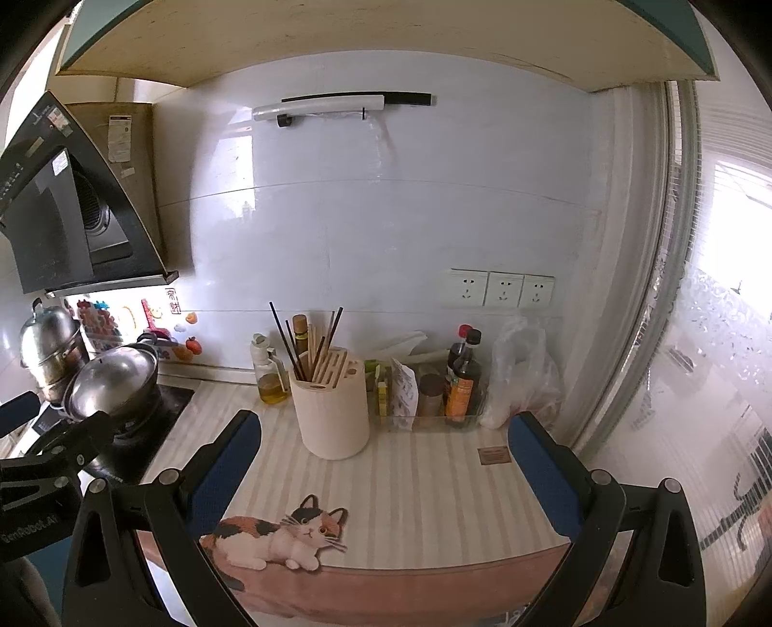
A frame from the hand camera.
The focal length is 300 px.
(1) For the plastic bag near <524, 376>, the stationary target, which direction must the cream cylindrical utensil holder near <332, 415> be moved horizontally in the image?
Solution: Right.
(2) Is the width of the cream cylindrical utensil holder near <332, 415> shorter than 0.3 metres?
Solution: Yes.
